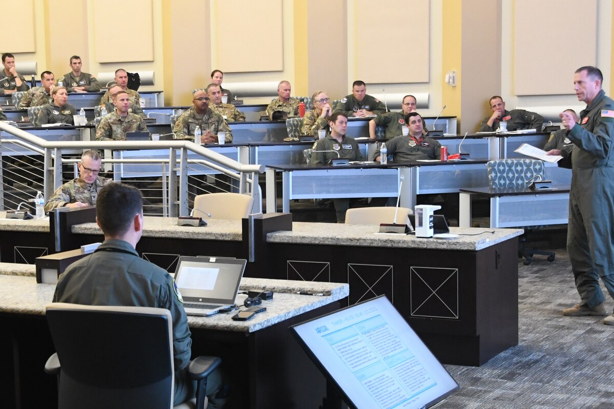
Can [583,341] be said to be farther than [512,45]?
No

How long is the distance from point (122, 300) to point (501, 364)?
117 inches

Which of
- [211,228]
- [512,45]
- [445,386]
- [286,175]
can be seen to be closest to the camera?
[445,386]

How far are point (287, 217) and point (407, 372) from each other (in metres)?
2.43

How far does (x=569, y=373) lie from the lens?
5360 mm

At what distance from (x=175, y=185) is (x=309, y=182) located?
6.48 ft

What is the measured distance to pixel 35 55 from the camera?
53.7 ft

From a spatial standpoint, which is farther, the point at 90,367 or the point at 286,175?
the point at 286,175

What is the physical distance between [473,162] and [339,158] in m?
1.58

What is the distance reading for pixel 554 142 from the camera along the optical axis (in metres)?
7.43

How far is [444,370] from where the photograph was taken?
3.86 meters

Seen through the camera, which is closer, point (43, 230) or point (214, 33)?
point (43, 230)

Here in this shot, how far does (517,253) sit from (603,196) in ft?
2.45

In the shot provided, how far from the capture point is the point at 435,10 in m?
14.0

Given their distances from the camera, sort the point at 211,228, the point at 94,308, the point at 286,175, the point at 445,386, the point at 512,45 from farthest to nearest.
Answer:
the point at 512,45 > the point at 286,175 > the point at 211,228 > the point at 445,386 > the point at 94,308

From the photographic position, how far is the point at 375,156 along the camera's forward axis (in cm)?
1133

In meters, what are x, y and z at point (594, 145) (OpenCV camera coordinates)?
(1.74, -0.36, 6.21)

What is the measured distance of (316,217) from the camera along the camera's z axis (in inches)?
446

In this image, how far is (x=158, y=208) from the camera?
32.7 feet

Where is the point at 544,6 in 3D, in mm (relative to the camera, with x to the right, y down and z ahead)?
(3110, -2596, 13485)

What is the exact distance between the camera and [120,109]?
10751 millimetres

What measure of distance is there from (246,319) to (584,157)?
3.53 metres

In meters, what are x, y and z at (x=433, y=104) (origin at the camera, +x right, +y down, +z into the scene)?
(1.75, -1.38, 14.02)
